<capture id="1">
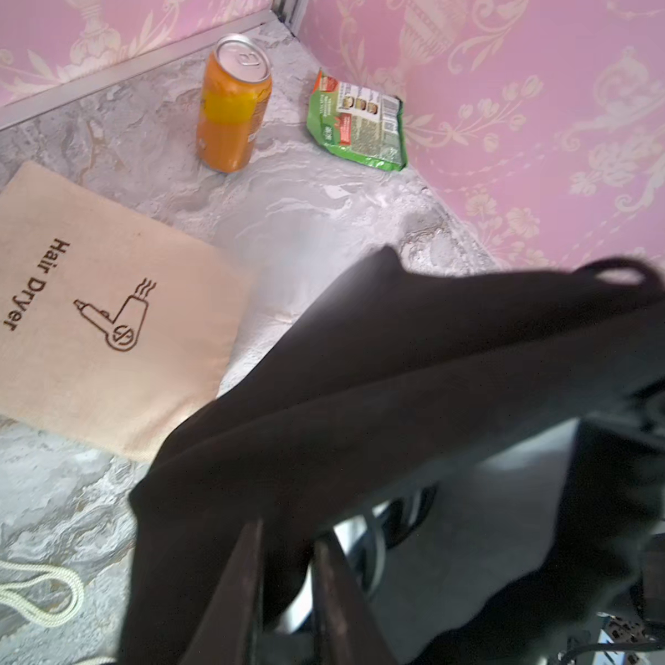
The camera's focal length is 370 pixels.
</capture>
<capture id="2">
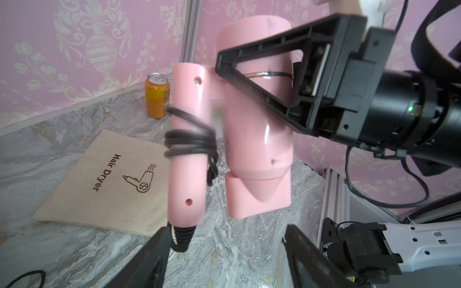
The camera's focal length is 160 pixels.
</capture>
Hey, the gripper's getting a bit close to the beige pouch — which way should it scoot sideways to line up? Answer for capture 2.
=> Left
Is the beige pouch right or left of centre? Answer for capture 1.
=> Left
